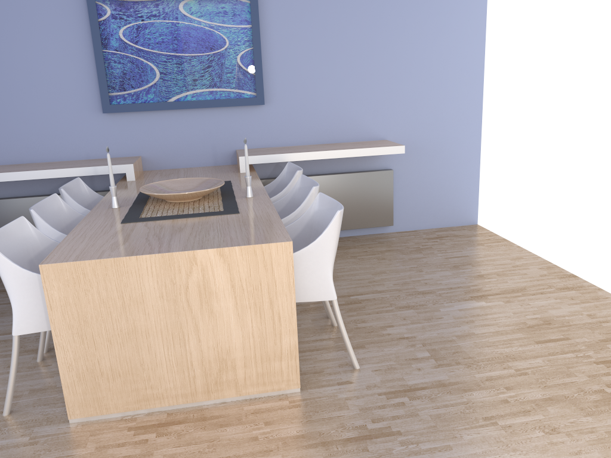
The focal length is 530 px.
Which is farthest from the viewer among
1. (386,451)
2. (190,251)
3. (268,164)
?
(268,164)

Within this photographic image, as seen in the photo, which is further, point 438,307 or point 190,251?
point 438,307

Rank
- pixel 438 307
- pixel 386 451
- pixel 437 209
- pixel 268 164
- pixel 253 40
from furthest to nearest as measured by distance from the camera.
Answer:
pixel 437 209
pixel 268 164
pixel 253 40
pixel 438 307
pixel 386 451

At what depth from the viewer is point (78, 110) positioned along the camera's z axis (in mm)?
4106

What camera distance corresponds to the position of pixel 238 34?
410 cm

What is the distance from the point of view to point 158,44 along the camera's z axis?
402 centimetres

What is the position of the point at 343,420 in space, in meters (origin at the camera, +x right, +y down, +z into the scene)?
(0.16, 0.79, 2.19)

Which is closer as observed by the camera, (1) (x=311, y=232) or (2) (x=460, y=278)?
(1) (x=311, y=232)

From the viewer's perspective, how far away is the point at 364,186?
15.0ft

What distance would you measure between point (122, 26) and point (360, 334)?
2.87 m

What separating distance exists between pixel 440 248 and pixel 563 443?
240 centimetres

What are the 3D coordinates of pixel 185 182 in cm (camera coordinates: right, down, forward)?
(-75, -29, 333)

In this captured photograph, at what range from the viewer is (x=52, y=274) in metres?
2.08

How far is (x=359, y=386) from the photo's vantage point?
2.43 metres

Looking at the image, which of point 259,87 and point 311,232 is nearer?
point 311,232

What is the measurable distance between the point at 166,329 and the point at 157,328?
0.12 ft

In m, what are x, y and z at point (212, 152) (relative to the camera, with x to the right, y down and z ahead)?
(-0.77, -0.63, 4.37)

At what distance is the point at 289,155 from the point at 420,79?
140 cm

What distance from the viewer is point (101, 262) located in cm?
210

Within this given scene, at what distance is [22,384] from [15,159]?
220 centimetres

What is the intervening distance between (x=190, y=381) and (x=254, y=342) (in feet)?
1.07

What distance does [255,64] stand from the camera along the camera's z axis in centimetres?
418

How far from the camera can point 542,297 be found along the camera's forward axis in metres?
3.28
